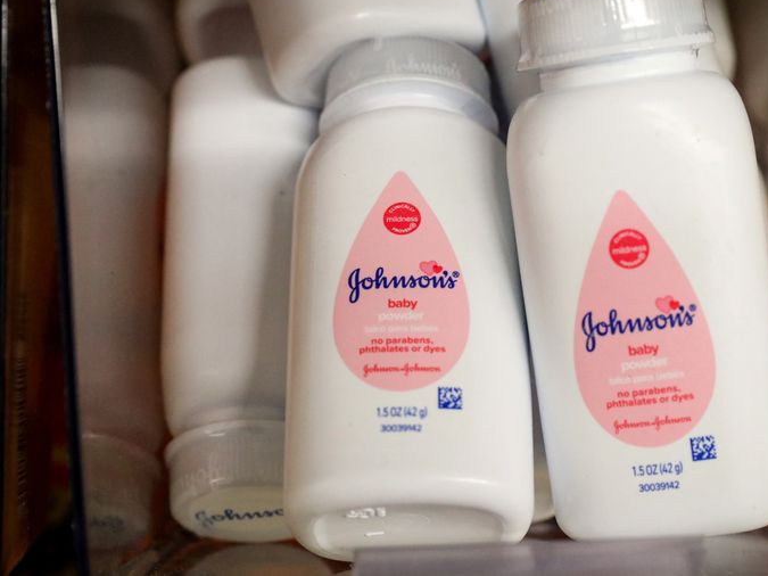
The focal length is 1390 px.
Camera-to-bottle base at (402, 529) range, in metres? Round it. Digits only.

0.28

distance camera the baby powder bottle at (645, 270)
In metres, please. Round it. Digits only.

0.28

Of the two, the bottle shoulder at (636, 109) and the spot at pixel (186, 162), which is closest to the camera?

bottle shoulder at (636, 109)

